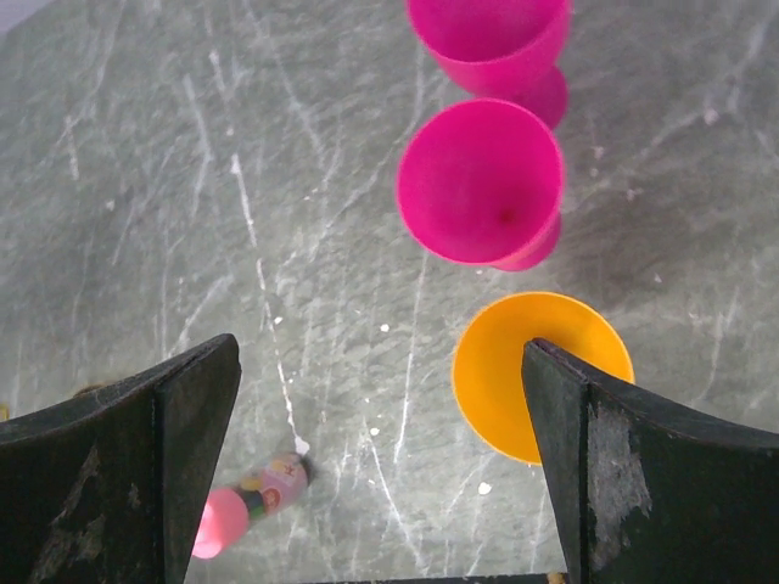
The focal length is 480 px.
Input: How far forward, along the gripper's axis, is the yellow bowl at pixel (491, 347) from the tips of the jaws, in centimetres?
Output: 5.7 centimetres
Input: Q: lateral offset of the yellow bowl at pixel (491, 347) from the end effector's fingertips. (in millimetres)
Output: 53 millimetres right
